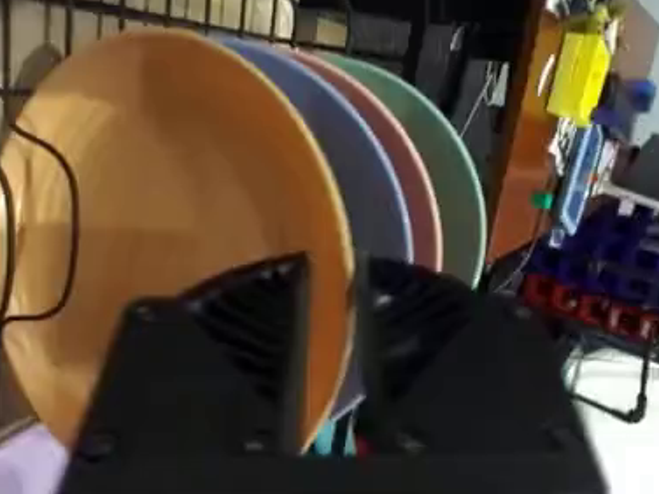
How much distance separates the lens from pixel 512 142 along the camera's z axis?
1.271 meters

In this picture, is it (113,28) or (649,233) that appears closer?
(113,28)

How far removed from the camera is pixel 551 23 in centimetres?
120.6

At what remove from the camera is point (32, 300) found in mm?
278

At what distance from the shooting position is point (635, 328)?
400.7cm

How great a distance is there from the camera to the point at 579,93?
1319mm

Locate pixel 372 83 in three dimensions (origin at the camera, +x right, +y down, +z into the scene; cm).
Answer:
(2.1, -8.1, 31.3)

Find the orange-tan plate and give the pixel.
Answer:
(169,247)

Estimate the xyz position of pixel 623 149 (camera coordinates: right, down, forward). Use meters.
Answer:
(1.110, -0.370, 2.422)

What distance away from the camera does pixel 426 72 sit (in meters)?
2.805

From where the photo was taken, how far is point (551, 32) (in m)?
1.219

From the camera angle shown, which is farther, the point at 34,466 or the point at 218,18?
the point at 218,18

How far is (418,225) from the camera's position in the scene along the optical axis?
0.259 metres

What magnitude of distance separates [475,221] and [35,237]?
0.200 metres

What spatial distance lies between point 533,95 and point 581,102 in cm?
12.6

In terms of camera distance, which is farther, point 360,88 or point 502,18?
point 502,18

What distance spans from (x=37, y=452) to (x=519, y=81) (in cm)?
114.1

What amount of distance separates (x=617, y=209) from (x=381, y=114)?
3.934m
